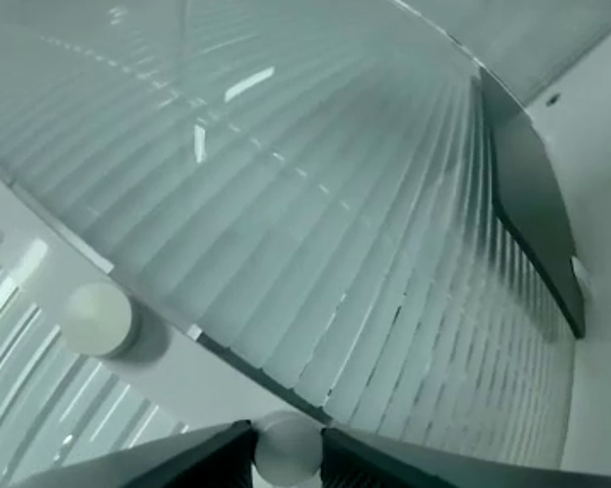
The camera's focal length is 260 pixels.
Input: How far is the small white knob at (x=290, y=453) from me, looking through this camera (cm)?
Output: 8.0 cm
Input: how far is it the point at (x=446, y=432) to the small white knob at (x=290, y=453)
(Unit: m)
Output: 0.139 m
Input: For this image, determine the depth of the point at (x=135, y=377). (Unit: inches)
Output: 3.4 in
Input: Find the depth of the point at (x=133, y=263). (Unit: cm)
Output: 12.5 cm
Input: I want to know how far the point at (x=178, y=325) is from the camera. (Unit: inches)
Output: 4.6 in
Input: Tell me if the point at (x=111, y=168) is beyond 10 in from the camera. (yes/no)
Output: no
